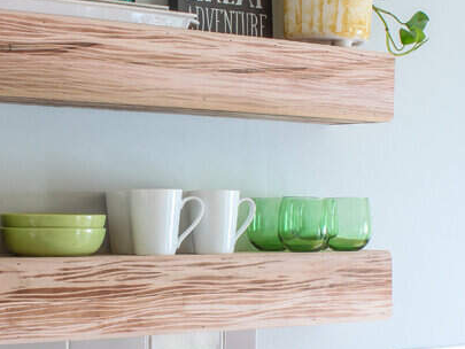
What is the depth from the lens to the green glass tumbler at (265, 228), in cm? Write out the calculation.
Opposite edges: (263, 198), (265, 252)
True span parallel to the image plane ~ 9.3 cm
Span in pixels = sqrt((265 - 263)**2 + (252 - 198)**2) = 54 px
Focal length ~ 1010 px
Depth = focal length * true span / span in pixels = 1010 * 9.3 / 54 = 173.9 cm
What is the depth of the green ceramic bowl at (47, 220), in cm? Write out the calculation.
Opposite edges: (1, 220), (106, 220)
True span parallel to the image plane ~ 15.3 cm
Span in pixels = 106 - 1 = 105 px
Depth = focal length * true span / span in pixels = 1010 * 15.3 / 105 = 147.2 cm
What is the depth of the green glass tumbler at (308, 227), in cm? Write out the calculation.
Opposite edges: (304, 196), (304, 252)
True span parallel to the image plane ~ 9.3 cm
Span in pixels = 252 - 196 = 56 px
Depth = focal length * true span / span in pixels = 1010 * 9.3 / 56 = 167.7 cm
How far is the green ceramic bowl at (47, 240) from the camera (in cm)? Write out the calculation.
Opposite edges: (3, 242), (104, 242)
True span parallel to the image plane ~ 14.6 cm
Span in pixels = 104 - 3 = 101 px
Depth = focal length * true span / span in pixels = 1010 * 14.6 / 101 = 146.0 cm
